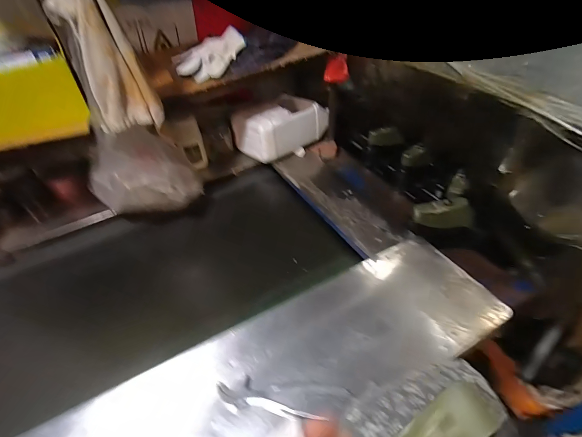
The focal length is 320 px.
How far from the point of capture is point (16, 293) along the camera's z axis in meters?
0.881

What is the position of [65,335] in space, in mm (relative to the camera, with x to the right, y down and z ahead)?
(-759, 395, 1091)

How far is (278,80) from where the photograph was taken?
1.089 m

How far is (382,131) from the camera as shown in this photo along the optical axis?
99.9 cm

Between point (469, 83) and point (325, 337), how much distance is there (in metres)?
0.514

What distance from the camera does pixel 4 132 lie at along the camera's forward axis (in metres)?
0.822

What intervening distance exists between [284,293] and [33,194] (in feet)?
2.764

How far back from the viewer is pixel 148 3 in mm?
813

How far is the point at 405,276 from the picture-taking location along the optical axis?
1.999ft

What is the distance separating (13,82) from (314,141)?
31.56 inches

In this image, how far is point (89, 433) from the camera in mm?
452

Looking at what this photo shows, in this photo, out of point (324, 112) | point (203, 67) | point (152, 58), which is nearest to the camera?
point (203, 67)

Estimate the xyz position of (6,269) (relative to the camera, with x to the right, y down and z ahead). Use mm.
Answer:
(-684, 123, 780)

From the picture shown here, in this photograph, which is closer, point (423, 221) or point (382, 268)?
point (382, 268)

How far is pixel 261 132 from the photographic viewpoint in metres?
0.907

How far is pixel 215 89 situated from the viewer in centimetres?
76.2

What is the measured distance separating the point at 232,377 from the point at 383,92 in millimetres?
782

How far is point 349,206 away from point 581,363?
842mm

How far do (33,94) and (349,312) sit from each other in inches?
39.07

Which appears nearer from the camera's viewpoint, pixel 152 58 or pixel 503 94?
pixel 503 94

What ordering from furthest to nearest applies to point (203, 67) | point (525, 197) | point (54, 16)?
point (203, 67) > point (525, 197) > point (54, 16)

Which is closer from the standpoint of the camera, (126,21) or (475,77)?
(475,77)

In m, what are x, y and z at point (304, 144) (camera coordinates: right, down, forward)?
(0.044, -0.233, 1.023)
